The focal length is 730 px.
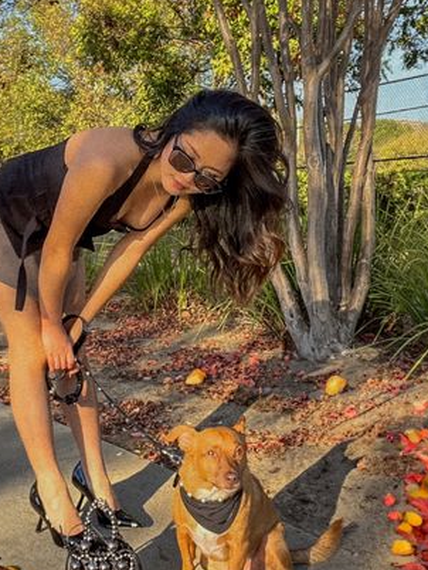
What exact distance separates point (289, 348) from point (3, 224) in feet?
8.60

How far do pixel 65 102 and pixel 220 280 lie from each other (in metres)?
27.8

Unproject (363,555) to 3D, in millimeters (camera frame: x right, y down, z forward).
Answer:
(513, 929, 2616)

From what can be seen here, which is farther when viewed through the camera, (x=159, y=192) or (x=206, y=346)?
(x=206, y=346)

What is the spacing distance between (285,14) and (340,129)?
77cm

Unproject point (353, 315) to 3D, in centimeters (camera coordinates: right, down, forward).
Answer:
(84, 18, 448)

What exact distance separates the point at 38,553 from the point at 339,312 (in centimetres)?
248

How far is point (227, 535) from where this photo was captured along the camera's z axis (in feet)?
7.09

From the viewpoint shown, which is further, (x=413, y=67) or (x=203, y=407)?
(x=413, y=67)

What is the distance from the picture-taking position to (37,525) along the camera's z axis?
2.76 metres

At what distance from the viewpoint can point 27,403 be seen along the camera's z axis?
8.05 ft

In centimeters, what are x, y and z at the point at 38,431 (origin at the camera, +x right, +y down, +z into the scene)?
(-59, 49, 245)

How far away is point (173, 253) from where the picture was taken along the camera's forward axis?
21.5ft

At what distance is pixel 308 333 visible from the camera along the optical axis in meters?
4.45

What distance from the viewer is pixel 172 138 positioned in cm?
217

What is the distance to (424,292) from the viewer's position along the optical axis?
4.30 meters

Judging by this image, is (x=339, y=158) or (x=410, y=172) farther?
(x=410, y=172)

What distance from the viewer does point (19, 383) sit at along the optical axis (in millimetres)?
2446

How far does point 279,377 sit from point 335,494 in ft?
4.20

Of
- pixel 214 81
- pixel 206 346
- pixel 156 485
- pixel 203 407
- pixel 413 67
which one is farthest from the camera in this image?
pixel 214 81

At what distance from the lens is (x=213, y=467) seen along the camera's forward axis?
2.12 metres

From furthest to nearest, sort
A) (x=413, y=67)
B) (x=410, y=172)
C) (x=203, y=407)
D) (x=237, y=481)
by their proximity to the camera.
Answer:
1. (x=413, y=67)
2. (x=410, y=172)
3. (x=203, y=407)
4. (x=237, y=481)

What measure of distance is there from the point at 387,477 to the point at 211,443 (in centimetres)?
123
